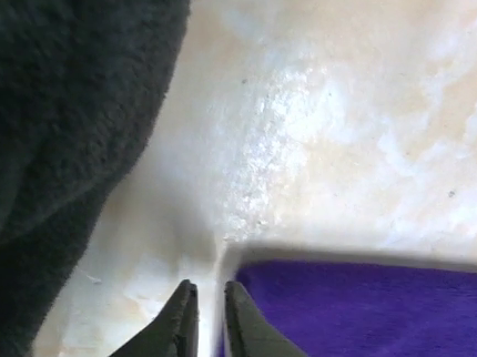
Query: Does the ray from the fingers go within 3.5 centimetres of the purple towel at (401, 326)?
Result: no
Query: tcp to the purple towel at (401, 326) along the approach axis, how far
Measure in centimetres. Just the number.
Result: 1.0
